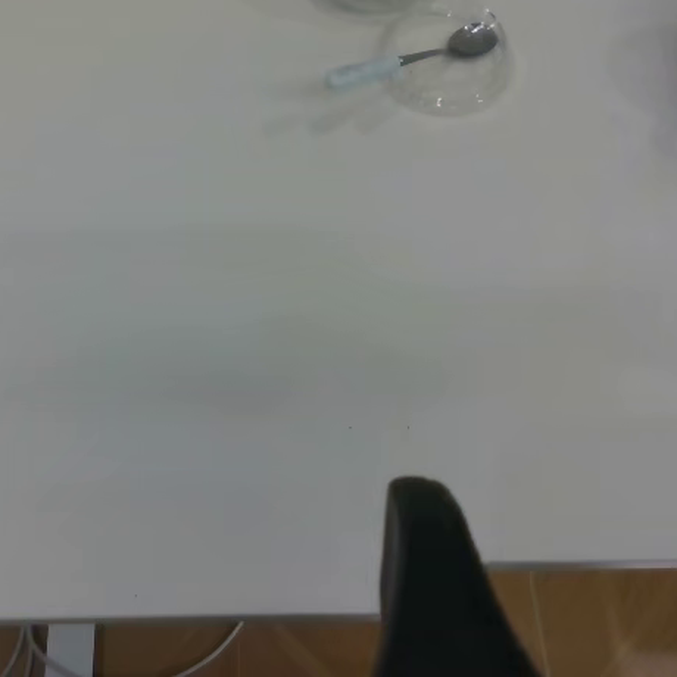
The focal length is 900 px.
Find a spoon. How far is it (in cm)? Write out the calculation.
Position in the image: (474, 40)
Edge pixels: (330, 87), (495, 33)
Size in the image = sqrt((495 - 330)^2 + (87 - 33)^2) = 174 px
Actual size ≈ 11.9 cm
Depth = focal length * actual size / size in the image = 900 * 11.9 / 174 = 61.6 cm
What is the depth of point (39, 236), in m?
0.538
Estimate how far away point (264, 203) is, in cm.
54.9
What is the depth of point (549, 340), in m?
0.509
